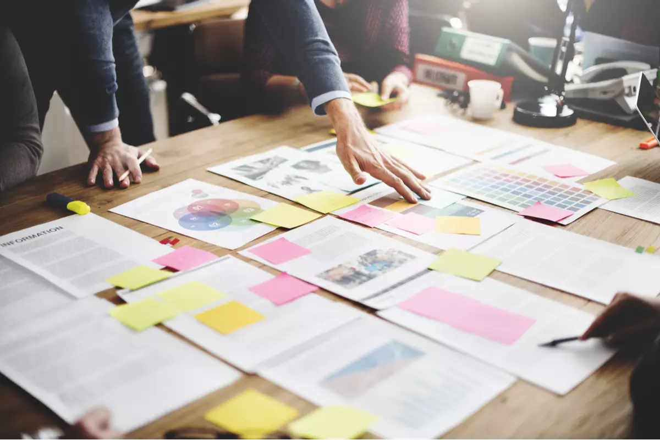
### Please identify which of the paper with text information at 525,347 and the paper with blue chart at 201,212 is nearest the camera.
the paper with text information

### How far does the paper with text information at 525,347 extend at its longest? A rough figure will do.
around 28cm

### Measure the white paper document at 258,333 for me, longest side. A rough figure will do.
around 30cm

